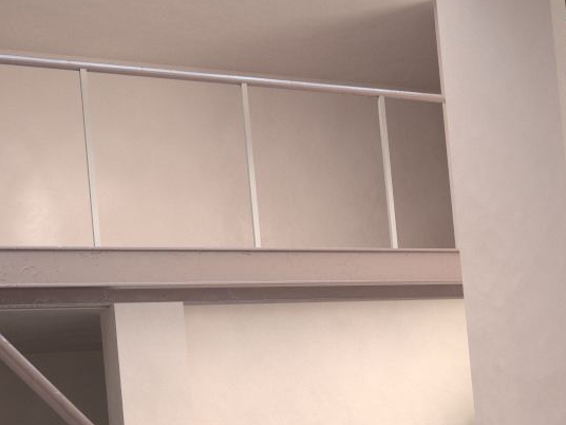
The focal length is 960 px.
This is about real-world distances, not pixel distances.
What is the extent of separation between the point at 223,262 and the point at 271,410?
117 centimetres

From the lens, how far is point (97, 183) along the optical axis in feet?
25.8

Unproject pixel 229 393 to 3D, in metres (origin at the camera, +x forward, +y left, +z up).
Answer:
(5.94, 0.34, -1.12)

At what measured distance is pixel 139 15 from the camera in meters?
7.42

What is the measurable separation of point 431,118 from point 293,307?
138 inches

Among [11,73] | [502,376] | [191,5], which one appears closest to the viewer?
[502,376]

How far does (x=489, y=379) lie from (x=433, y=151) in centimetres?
726

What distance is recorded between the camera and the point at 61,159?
308 inches

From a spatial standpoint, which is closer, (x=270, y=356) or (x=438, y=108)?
(x=270, y=356)

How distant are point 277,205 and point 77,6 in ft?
7.19

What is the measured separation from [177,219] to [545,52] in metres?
6.38

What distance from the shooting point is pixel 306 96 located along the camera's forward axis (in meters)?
8.71

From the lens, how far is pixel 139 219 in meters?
7.92

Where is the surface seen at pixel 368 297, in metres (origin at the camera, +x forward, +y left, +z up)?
(6.42, -0.56, -0.56)

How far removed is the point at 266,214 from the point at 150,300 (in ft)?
8.37

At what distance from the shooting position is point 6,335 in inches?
264

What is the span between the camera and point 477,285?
6.48ft

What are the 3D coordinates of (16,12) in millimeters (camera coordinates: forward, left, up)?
(7288, 1808, 1326)

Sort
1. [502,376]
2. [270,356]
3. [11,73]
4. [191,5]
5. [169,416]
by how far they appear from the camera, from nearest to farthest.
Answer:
1. [502,376]
2. [169,416]
3. [270,356]
4. [191,5]
5. [11,73]

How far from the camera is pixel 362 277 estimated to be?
566cm

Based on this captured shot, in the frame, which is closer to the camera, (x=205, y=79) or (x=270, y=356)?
(x=205, y=79)

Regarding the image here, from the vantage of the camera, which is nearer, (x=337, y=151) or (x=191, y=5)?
(x=191, y=5)

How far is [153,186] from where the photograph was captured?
8027 millimetres
